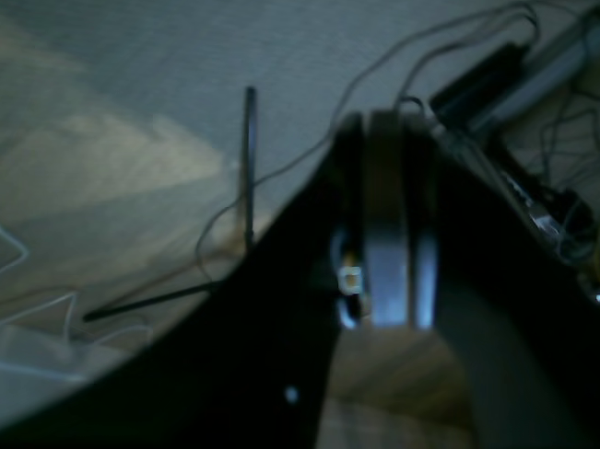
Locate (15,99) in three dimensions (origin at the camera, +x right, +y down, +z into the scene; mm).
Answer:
(-467, -212, 925)

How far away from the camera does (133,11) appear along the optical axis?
0.84m

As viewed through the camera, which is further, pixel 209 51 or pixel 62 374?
pixel 62 374

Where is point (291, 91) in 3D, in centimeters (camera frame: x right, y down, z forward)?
(-1.4, -26.7, 101.3)

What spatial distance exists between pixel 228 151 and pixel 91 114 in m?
0.26

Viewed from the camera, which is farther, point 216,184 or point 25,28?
point 216,184

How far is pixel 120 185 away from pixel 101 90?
234 millimetres

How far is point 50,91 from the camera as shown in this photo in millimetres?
923

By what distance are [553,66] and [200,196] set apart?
87.5 centimetres

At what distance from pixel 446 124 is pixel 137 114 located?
2.143ft

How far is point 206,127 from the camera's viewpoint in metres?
1.04

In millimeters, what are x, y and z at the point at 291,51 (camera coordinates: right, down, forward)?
(-13, -324, 942)

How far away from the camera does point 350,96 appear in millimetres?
1050

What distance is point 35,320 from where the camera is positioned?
4.609 feet

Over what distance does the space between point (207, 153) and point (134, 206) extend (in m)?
0.21

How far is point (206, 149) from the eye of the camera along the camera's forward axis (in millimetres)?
1090

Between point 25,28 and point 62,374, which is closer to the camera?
point 25,28

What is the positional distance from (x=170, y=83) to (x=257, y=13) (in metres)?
0.21

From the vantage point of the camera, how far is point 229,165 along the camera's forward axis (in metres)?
1.13

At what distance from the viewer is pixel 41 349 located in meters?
1.40

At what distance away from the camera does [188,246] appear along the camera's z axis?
1316mm
